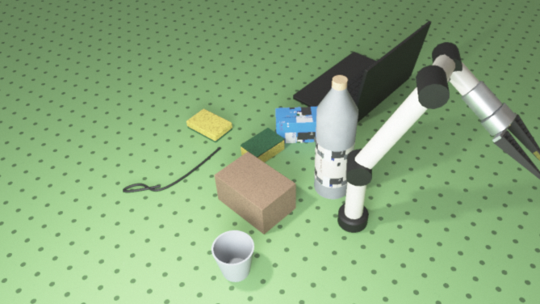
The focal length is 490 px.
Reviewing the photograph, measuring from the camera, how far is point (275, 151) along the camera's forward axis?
1275mm

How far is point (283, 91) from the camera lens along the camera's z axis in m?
1.487

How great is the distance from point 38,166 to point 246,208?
1.926 ft

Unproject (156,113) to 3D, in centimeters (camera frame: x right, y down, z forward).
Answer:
(-32.7, -11.0, 143.2)

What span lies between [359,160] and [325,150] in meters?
0.120

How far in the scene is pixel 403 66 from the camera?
4.600 ft

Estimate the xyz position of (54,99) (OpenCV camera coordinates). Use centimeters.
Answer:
(-64.3, -15.5, 149.8)

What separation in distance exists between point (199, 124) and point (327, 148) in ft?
1.412

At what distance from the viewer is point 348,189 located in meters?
1.030

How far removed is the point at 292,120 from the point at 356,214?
0.329 meters

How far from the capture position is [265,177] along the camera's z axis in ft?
3.640

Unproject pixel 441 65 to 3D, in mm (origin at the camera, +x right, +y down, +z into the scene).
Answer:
(305, -153, 873)

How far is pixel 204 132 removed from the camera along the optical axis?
52.49 inches

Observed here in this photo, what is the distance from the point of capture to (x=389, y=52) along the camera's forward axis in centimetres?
125.4

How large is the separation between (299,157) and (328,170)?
182 mm

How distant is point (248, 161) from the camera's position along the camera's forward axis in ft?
3.773

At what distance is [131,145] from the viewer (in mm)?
1334

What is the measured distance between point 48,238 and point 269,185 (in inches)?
20.10
